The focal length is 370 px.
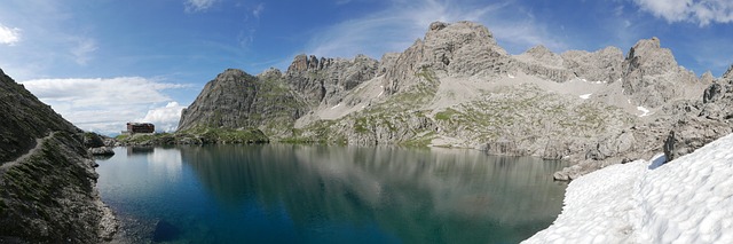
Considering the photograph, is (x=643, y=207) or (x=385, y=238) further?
(x=385, y=238)

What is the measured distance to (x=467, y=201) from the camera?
78.1m

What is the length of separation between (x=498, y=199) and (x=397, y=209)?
23298 mm

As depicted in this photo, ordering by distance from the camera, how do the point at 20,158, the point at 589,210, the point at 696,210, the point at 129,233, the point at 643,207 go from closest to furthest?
the point at 696,210 → the point at 643,207 → the point at 589,210 → the point at 129,233 → the point at 20,158

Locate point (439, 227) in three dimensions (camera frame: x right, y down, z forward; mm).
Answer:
(11551, 16735, 58219)

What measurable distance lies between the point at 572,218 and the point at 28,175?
7233 centimetres

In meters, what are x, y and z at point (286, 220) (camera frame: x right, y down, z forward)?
(-13.56, 16.78, 62.44)

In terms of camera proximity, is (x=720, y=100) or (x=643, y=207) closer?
(x=643, y=207)

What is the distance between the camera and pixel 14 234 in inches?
1412

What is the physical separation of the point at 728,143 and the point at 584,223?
11.4 metres

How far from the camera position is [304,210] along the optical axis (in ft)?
228

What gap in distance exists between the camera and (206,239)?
1999 inches

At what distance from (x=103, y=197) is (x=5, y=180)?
33.9m

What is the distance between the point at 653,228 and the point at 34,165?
3149 inches

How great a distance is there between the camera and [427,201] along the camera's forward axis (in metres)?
79.2

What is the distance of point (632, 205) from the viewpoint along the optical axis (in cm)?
2861

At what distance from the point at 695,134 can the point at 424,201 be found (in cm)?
4874

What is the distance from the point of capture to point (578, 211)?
43.5 metres

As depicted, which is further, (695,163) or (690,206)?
(695,163)

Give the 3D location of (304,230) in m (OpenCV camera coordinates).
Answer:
(-9.58, 16.70, 56.25)

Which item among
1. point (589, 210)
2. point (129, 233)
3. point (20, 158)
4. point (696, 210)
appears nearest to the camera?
point (696, 210)

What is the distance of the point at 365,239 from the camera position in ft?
171

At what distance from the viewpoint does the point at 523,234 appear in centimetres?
5200
